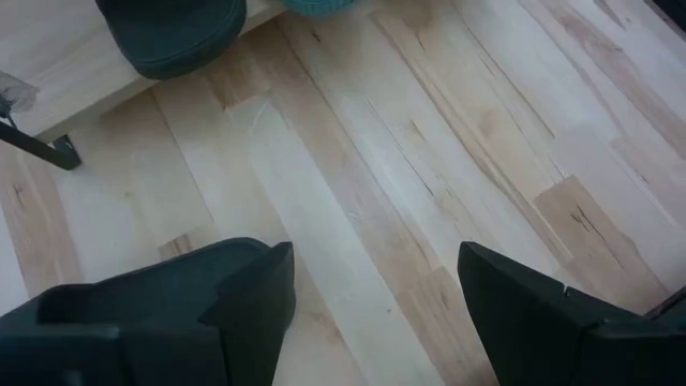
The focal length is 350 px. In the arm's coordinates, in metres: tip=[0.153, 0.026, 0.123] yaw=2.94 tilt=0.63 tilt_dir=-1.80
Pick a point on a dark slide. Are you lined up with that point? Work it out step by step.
Dark slide: at (173, 33)
Going straight down, the gripper lands at: (353, 274)
Offset right in the image ≈ -0.118 m
Offset up in the image ≈ 0.145 m
Image right, in the arm's axes = (cos(yaw), sin(yaw)) = (cos(2.94), sin(2.94)) = (-0.980, 0.200)
Image up, in the arm's axes = (-sin(yaw), cos(yaw)) = (-0.200, -0.980)
Move = offset right * image right + offset up * image up = -0.118 * (-0.980, 0.200) + 0.145 * (-0.200, -0.980) = (0.087, -0.166) m
Target = tip + move = (0.153, 0.026) + (0.087, -0.166) = (0.240, -0.140) m
Length of the move = sqrt(0.087^2 + (-0.166)^2) = 0.187 m
Lined up (within 0.02 m)? 0.187 >= 0.02, so no
